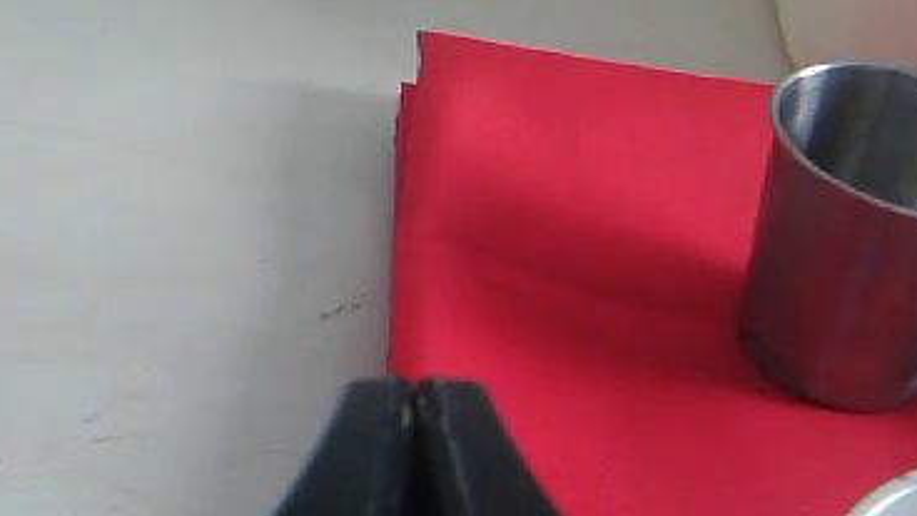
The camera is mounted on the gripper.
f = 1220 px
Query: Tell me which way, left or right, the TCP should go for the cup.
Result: right
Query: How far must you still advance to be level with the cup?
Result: approx. 18.7 cm
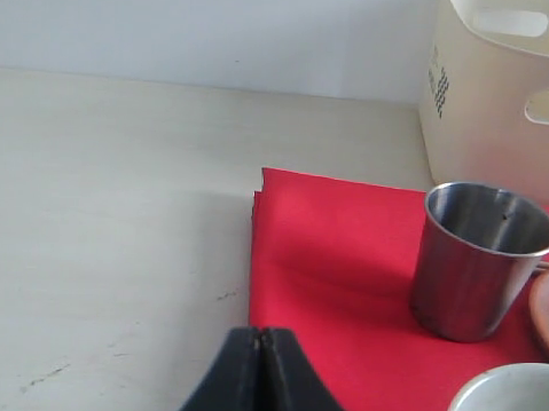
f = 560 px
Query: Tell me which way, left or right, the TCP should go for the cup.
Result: right
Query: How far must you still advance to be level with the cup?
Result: approx. 18.7 cm
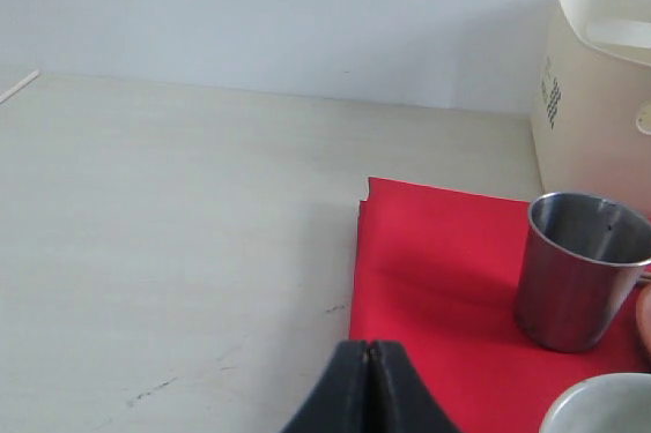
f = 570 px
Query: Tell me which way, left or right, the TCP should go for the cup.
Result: right
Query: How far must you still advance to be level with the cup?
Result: approx. 18.7 cm
